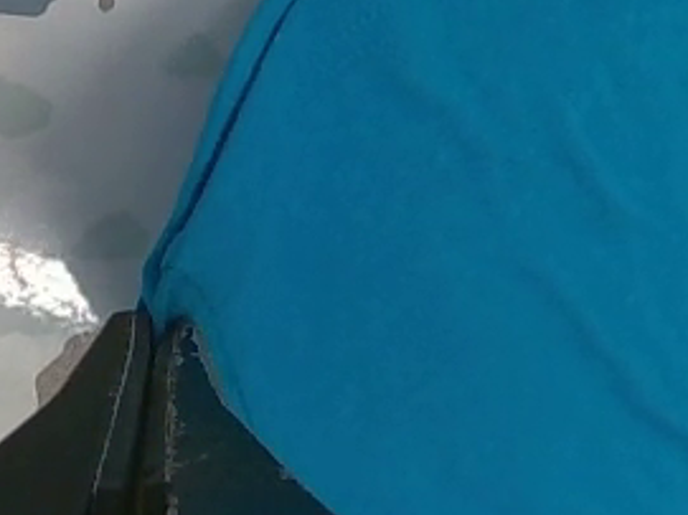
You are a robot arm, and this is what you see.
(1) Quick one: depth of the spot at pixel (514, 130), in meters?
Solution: 0.214 meters
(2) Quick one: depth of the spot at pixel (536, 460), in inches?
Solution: 9.9 inches
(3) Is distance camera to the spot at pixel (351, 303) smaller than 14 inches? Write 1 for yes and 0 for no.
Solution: 1
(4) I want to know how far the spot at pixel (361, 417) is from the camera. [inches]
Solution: 9.0 inches
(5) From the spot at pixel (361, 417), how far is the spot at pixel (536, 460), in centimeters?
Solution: 5.1 centimeters
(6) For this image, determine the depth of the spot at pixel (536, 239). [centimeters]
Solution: 22.8 centimeters
